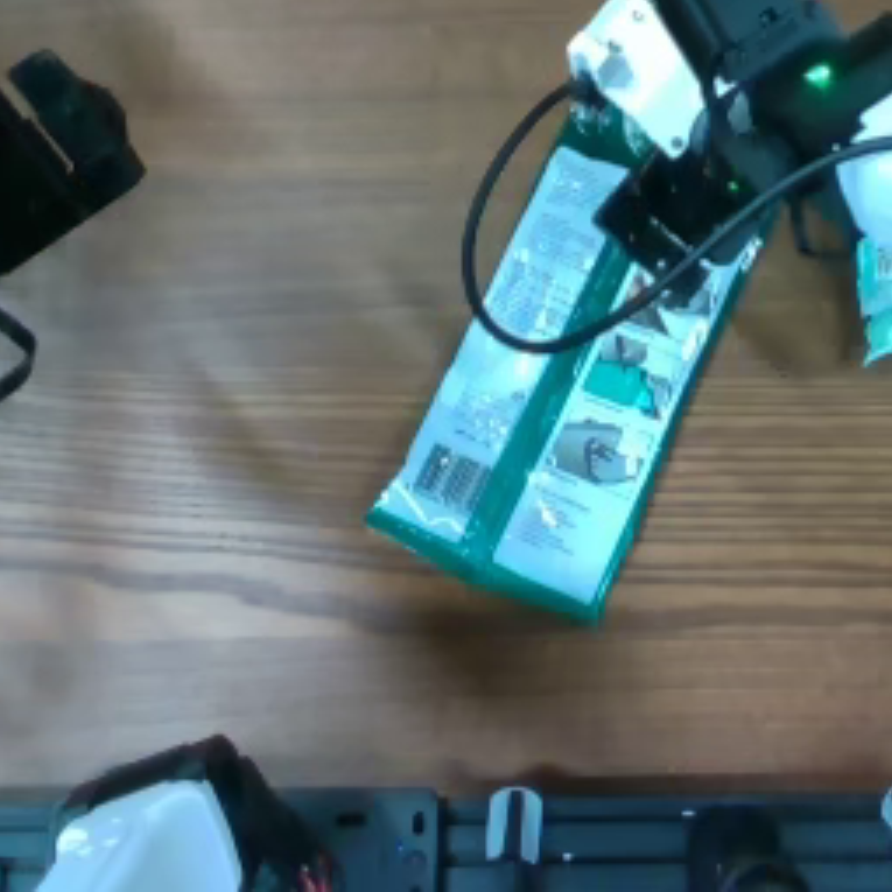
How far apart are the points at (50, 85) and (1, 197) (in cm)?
5.3
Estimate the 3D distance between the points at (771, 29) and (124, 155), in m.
0.278
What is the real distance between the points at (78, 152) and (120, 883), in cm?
29.0
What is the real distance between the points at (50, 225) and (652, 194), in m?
0.281
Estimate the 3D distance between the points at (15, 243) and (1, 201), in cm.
2.0
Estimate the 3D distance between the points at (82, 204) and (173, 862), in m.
0.265
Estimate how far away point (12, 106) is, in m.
0.648
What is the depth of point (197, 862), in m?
0.648
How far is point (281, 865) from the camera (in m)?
0.727
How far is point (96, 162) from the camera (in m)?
0.670
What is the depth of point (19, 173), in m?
0.650
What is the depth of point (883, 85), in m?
0.614
